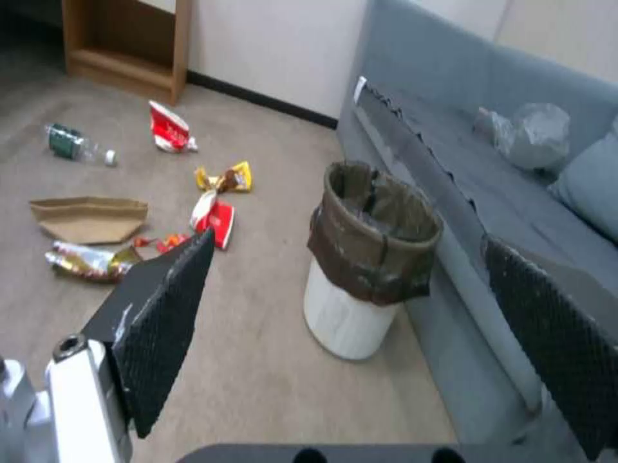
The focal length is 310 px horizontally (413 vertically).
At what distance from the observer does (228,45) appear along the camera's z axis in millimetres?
1564

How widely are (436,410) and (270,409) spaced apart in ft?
1.197

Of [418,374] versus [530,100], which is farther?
[530,100]

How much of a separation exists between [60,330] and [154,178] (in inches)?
18.44

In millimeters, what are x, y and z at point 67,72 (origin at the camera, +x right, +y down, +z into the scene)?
(-945, -476, 1225)

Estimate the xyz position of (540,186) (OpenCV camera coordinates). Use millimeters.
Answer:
(777, -119, 1044)

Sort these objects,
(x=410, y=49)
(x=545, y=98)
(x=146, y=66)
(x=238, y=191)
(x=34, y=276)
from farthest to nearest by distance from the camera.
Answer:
(x=410, y=49) > (x=146, y=66) > (x=545, y=98) > (x=238, y=191) > (x=34, y=276)

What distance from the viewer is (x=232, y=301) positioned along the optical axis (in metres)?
0.701

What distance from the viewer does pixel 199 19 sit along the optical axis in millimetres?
1498

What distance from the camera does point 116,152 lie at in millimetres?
963

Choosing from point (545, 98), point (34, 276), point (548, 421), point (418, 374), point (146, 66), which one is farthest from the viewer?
point (146, 66)

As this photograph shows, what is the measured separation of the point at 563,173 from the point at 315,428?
1.007 metres

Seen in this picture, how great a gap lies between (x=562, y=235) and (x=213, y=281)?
32.57 inches

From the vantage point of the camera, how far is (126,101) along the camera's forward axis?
48.52 inches

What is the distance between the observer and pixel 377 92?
48.51 inches

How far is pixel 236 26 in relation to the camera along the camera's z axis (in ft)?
5.032

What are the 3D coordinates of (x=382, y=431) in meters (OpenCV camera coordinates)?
(0.142, 0.283, 0.596)

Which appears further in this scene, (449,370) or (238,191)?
(238,191)

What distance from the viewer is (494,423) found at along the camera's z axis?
1.817 feet

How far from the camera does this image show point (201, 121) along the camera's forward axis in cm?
132.6

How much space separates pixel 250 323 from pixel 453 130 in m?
0.952

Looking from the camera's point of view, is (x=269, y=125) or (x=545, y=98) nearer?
(x=545, y=98)

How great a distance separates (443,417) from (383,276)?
29.7 centimetres
